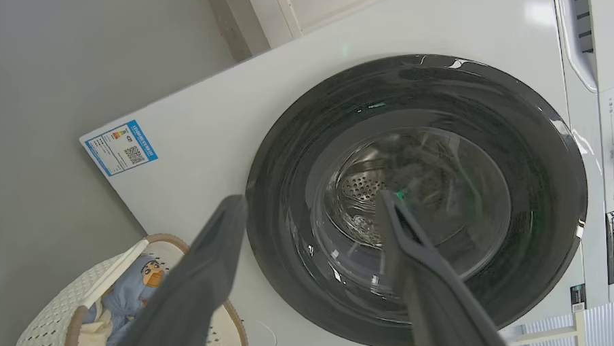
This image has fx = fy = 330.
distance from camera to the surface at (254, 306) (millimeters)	663
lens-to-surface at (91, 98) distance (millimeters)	570
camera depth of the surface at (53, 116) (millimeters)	506
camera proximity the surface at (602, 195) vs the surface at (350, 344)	surface at (602, 195)
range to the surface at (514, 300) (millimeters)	484
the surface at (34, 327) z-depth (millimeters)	391
